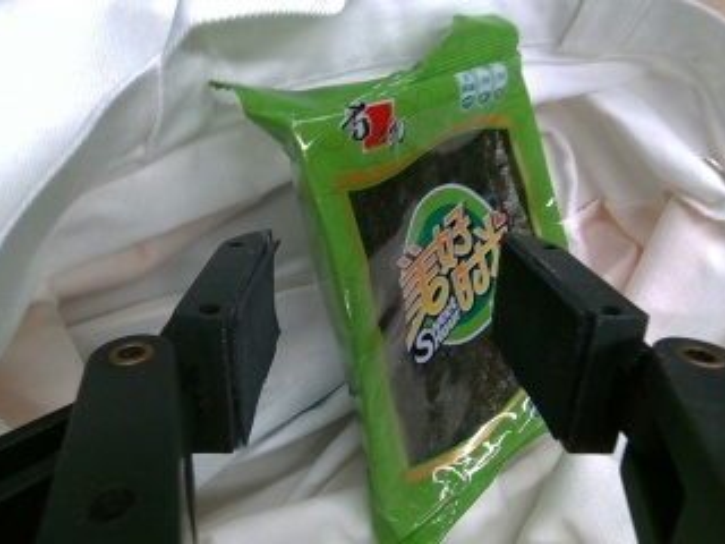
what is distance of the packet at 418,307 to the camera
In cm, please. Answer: 14.9 cm
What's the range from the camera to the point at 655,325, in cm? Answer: 20.4 cm
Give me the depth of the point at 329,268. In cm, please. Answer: 12.8 cm
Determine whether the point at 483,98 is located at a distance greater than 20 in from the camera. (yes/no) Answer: No
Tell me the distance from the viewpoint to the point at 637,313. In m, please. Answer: 0.079 m
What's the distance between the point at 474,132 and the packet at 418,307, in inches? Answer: 2.3 in
